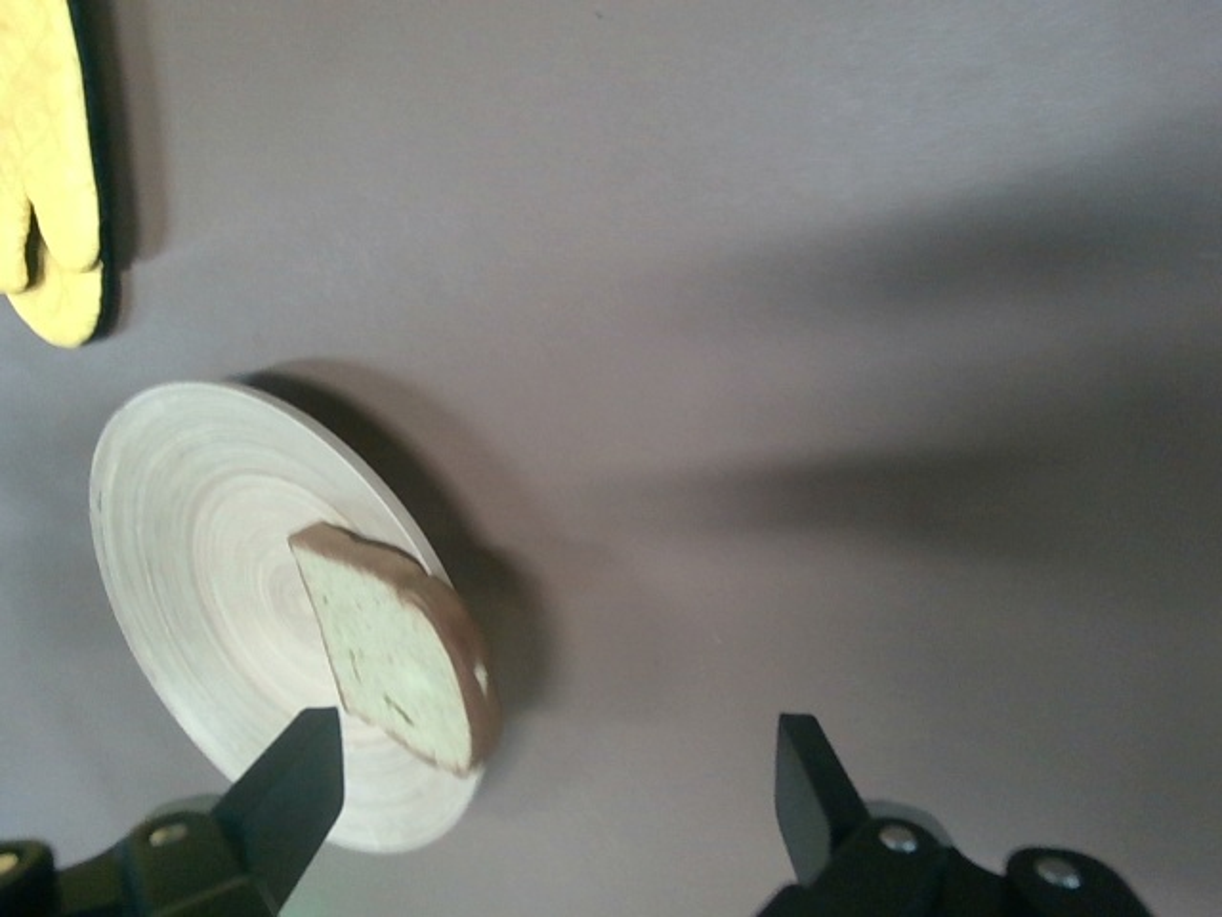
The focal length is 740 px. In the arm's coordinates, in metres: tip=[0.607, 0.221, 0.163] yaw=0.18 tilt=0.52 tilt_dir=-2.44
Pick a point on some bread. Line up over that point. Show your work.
Bread: pixel (405, 644)
Spot straight below the gripper: (761, 479)
Offset right in the image ≈ -0.149 m
Offset up in the image ≈ -0.089 m
Image right, in the arm's axes = (cos(yaw), sin(yaw)) = (cos(0.18), sin(0.18)) = (0.984, 0.179)
Image up, in the arm's axes = (-sin(yaw), cos(yaw)) = (-0.179, 0.984)
Move = offset right × image right + offset up × image up = -0.149 × (0.984, 0.179) + (-0.089) × (-0.179, 0.984) = (-0.131, -0.114) m
Goal = tip + move = (0.607, 0.221) + (-0.131, -0.114) = (0.476, 0.107) m
Distance to move = √((-0.131)² + (-0.114)²) = 0.174 m
Lined up to begin with (within 0.02 m)? 0.174 ≥ 0.02, so no
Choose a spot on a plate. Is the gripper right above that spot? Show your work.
Plate: pixel (210, 469)
Spot straight below the gripper: (761, 479)
Offset right in the image ≈ -0.315 m
Offset up in the image ≈ -0.039 m
Image right, in the arm's axes = (cos(yaw), sin(yaw)) = (cos(0.18), sin(0.18)) = (0.984, 0.179)
Image up, in the arm's axes = (-sin(yaw), cos(yaw)) = (-0.179, 0.984)
Move = offset right × image right + offset up × image up = -0.315 × (0.984, 0.179) + (-0.039) × (-0.179, 0.984) = (-0.303, -0.095) m
Goal = tip + move = (0.607, 0.221) + (-0.303, -0.095) = (0.304, 0.126) m
Distance to move = √((-0.303)² + (-0.095)²) = 0.318 m
Lined up (within 0.02 m)? 0.318 ≥ 0.02, so no
